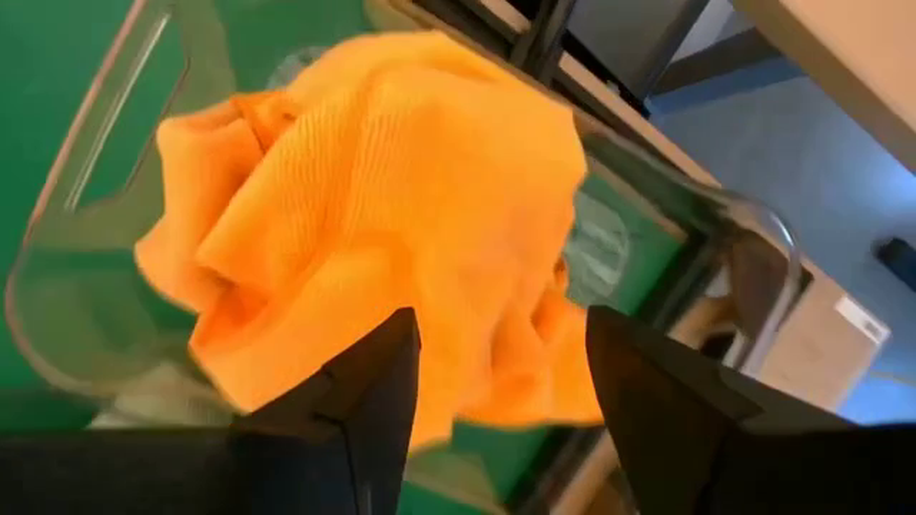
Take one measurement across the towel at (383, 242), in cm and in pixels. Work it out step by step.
Actual size ≈ 16.2 cm
Edge pixels: (138, 260), (569, 230)
Size in the image = √((569 - 138)² + (260 - 230)²) = 432 px
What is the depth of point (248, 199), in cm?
15.0
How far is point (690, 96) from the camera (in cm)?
98.4
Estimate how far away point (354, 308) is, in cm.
14.3
